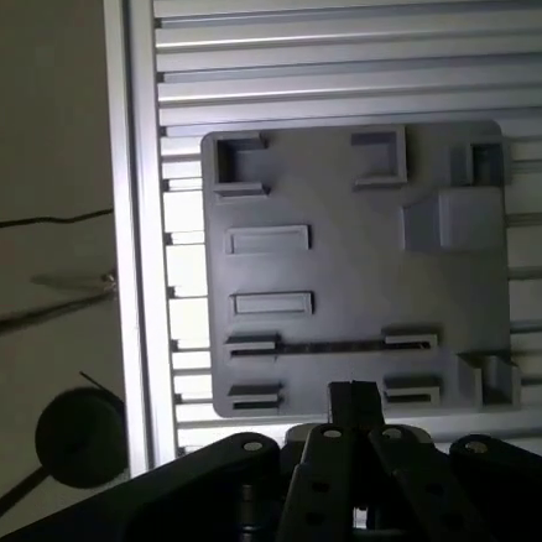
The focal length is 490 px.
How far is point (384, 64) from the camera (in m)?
0.357
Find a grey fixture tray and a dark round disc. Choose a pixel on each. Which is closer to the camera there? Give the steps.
Grey fixture tray: pixel (357, 248), depth ≈ 35.1 cm
Dark round disc: pixel (82, 436), depth ≈ 114.3 cm
Depths: 35.1 < 114.3
Closer: grey fixture tray
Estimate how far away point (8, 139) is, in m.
1.165
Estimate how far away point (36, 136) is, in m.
1.162
